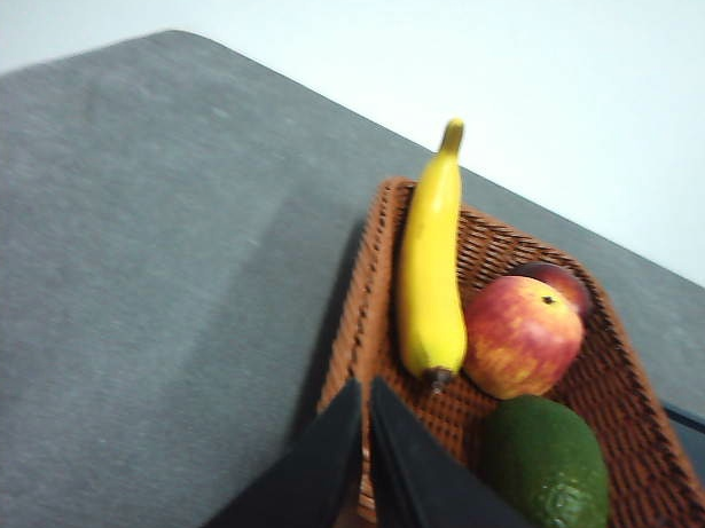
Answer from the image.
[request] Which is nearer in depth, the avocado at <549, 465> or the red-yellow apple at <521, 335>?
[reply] the avocado
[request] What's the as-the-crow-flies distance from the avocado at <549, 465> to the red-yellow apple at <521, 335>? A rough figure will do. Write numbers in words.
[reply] eight centimetres
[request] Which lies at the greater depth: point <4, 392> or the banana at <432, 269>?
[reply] the banana at <432, 269>
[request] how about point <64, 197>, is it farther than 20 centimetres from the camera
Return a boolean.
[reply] true
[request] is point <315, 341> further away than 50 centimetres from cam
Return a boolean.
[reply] false
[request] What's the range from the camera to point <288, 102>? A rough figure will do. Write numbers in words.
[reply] sixty-four centimetres
